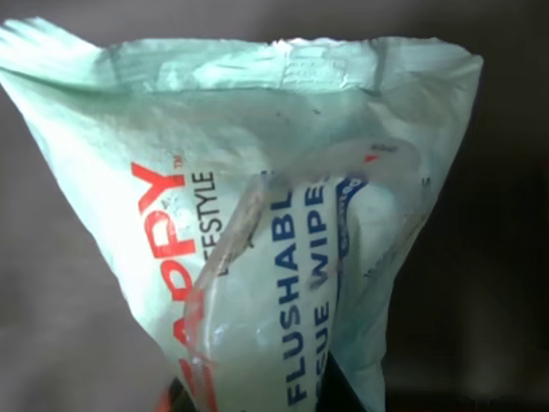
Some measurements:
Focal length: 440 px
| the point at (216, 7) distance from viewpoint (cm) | 12.6 |
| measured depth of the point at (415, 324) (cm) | 13.8 |
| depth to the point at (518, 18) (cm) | 12.9 |
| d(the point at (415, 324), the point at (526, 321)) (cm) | 3.5 |
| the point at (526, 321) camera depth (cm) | 13.8 |
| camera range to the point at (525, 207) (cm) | 13.5 |
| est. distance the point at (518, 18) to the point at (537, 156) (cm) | 4.0 |
